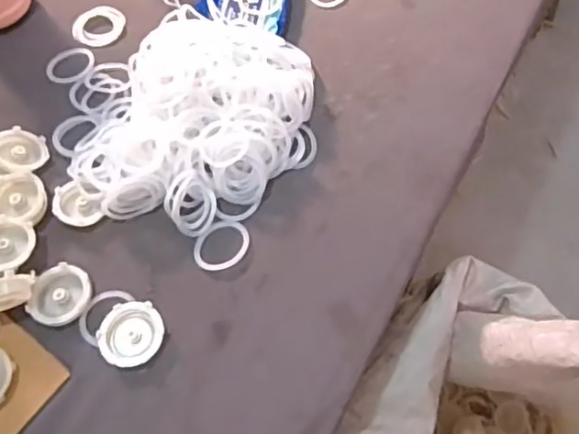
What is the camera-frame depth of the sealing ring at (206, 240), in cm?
63.0
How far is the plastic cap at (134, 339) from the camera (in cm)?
56.7
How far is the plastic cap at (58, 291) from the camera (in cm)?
58.9
